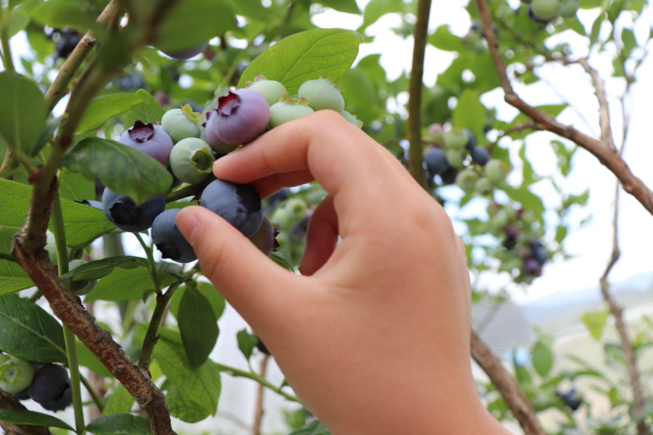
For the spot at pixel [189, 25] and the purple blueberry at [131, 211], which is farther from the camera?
purple blueberry at [131, 211]

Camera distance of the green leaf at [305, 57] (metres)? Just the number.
0.291

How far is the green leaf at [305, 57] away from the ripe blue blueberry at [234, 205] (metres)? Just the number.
0.063

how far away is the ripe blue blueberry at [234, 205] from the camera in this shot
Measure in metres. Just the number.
0.250

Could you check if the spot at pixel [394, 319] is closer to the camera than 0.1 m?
no

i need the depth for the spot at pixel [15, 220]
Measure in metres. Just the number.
0.273

